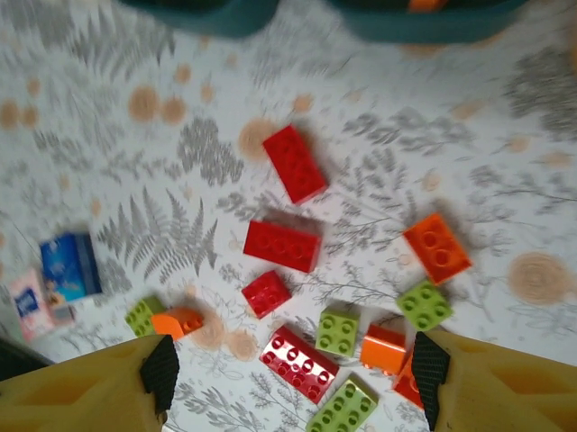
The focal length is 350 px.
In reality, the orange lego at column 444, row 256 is 1.2 inches wide.
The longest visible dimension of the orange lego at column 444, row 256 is 1.8 inches.
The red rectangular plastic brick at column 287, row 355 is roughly 1.4 inches across.
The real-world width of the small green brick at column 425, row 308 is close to 1.3 inches.
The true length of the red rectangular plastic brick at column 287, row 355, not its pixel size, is 2.4 inches.
